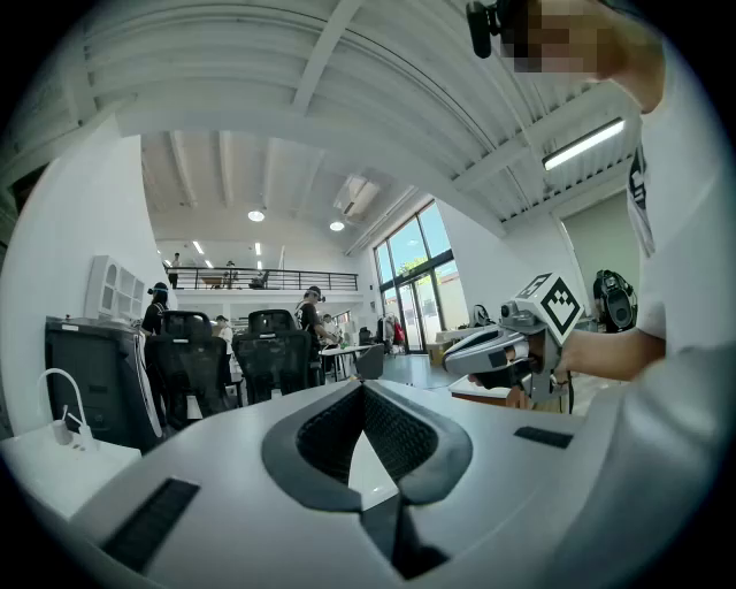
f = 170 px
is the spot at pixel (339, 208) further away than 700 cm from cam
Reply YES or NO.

NO

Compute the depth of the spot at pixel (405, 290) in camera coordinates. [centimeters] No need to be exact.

565 cm

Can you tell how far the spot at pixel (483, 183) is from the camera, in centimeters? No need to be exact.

182 cm

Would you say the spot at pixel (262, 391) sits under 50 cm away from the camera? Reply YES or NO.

NO

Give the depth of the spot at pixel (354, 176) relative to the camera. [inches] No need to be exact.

171 in

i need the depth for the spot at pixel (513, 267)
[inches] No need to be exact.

107 in

